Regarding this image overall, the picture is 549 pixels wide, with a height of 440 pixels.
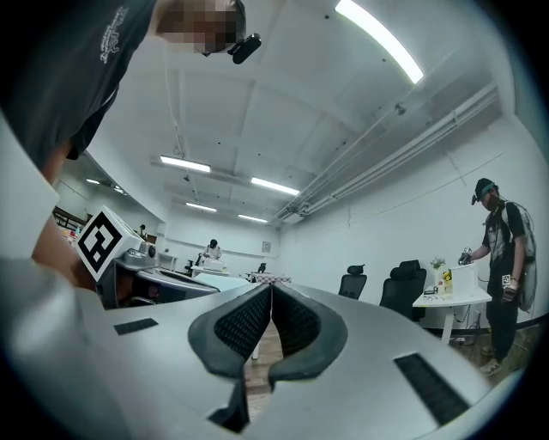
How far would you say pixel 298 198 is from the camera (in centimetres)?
431.7

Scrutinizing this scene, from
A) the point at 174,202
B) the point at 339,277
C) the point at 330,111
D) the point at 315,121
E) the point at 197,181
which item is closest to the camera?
the point at 330,111

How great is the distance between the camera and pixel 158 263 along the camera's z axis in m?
4.226

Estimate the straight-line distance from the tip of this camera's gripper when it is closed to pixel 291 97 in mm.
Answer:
2835

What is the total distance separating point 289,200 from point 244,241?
286.0 cm

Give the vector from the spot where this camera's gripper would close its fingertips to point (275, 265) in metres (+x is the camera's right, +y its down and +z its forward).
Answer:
(0.123, 2.229, 5.821)

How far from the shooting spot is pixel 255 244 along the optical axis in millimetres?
5902

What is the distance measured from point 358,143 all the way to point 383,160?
2.845 ft

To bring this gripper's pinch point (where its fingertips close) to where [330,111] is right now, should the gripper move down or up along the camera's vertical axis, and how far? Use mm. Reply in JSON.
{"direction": "up", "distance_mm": 2095}

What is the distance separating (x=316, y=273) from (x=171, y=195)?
248.19 inches

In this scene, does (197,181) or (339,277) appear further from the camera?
(197,181)

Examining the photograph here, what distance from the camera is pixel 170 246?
15.522 feet

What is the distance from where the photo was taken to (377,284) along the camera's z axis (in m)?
1.864

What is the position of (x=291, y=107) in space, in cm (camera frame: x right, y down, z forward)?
(34.1, -209.4, 201.7)

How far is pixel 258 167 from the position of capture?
3488 mm

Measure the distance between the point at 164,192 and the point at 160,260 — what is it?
2842 millimetres

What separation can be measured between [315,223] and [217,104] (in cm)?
416.7

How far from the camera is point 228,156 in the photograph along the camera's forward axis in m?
3.198

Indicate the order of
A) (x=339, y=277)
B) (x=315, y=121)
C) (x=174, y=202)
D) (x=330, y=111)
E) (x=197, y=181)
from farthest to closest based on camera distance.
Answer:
1. (x=174, y=202)
2. (x=197, y=181)
3. (x=339, y=277)
4. (x=315, y=121)
5. (x=330, y=111)

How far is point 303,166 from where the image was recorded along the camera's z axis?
131.04 inches

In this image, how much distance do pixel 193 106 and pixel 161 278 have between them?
3325 millimetres

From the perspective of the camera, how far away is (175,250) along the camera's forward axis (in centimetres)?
477.1

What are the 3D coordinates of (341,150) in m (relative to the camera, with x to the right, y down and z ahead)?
(1.663, -1.628, 2.725)

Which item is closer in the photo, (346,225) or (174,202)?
(346,225)

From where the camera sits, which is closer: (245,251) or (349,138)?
(349,138)

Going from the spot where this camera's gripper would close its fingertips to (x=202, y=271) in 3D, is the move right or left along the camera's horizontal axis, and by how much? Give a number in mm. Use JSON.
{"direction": "left", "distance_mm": 1556}

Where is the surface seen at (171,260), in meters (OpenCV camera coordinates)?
(-4.208, 1.783, 4.429)
